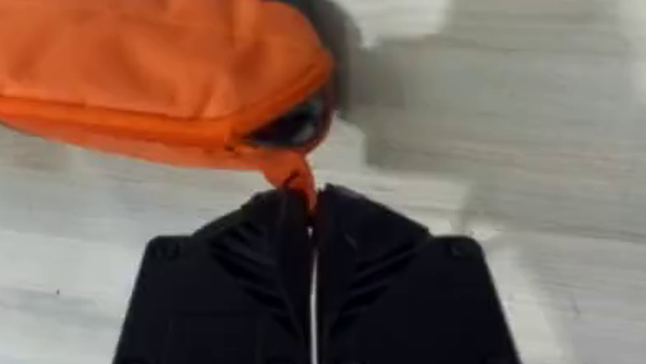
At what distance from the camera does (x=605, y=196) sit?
29.5 centimetres

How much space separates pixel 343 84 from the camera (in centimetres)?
29.5

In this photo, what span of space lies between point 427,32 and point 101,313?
276mm

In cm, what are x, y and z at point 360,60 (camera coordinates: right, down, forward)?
(1.8, -5.9, 28.8)

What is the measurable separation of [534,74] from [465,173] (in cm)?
5.8

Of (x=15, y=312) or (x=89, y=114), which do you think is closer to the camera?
(x=89, y=114)

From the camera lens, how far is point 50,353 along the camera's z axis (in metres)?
0.422

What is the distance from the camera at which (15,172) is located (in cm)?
35.8

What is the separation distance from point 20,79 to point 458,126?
0.194m

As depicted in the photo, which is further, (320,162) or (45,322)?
(45,322)

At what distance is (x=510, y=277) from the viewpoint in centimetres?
32.5

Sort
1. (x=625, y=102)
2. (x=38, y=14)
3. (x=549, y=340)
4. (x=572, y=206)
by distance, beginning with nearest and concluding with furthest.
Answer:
(x=38, y=14) < (x=625, y=102) < (x=572, y=206) < (x=549, y=340)

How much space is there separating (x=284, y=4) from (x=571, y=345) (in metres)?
0.239

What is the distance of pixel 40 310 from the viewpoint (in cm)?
40.5

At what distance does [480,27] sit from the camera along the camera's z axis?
27.1 cm

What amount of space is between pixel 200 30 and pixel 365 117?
9.8 centimetres

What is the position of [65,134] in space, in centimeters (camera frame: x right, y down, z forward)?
(-10.4, -1.9, 24.1)

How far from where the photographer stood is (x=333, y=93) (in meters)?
0.293

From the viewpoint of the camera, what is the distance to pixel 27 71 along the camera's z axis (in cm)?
22.9

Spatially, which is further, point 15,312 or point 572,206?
point 15,312

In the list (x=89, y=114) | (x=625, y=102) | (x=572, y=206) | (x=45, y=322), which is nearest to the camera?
(x=89, y=114)

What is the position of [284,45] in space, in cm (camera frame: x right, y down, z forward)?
(-1.5, -5.4, 23.4)

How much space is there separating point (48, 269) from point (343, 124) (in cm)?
22.2
